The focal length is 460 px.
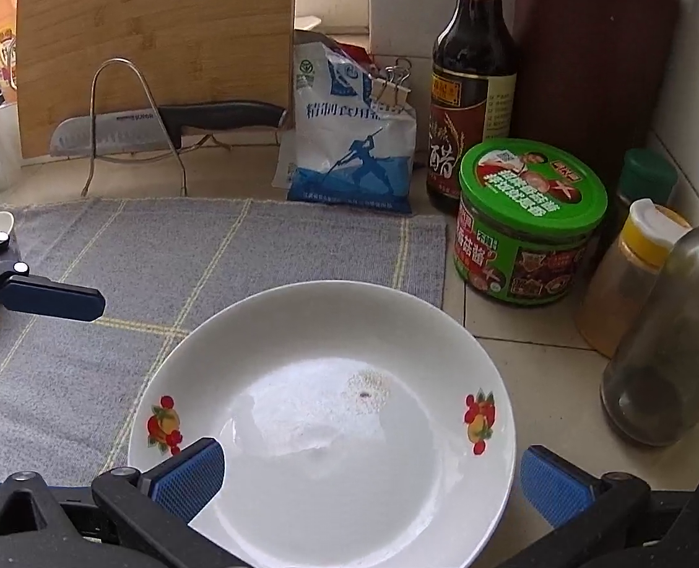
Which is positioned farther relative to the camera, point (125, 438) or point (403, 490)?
point (125, 438)

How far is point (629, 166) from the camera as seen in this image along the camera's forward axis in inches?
10.09

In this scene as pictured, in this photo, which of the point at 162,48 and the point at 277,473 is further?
the point at 162,48

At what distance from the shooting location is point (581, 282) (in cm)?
31.7

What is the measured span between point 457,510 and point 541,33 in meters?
0.32

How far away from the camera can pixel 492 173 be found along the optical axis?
28.9 centimetres

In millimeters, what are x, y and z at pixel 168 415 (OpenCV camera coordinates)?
(-95, 66, 219)

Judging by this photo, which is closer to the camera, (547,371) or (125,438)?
(125,438)

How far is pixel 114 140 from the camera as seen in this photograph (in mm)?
430

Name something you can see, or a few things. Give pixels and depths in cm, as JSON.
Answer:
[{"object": "table", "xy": [562, 360], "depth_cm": 27.1}]

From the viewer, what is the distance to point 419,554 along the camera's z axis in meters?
0.17

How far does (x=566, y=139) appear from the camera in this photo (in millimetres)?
321

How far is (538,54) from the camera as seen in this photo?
0.29 m

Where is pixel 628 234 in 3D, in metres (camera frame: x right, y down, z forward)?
(0.161, -0.033, 0.233)

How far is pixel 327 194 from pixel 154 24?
25.7 cm

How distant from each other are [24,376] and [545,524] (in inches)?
14.20

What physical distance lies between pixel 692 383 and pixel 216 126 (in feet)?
1.37

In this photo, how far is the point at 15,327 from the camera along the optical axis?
1.042 feet
